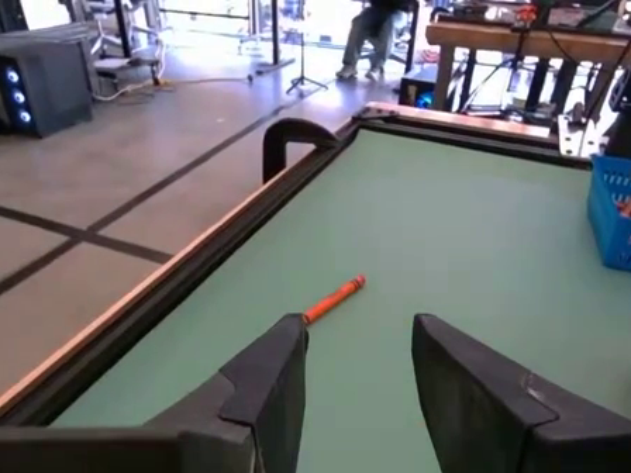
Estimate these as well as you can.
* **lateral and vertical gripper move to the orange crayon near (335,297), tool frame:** right 0.2 inches; down 4.0 inches
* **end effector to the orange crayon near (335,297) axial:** 9.5 inches
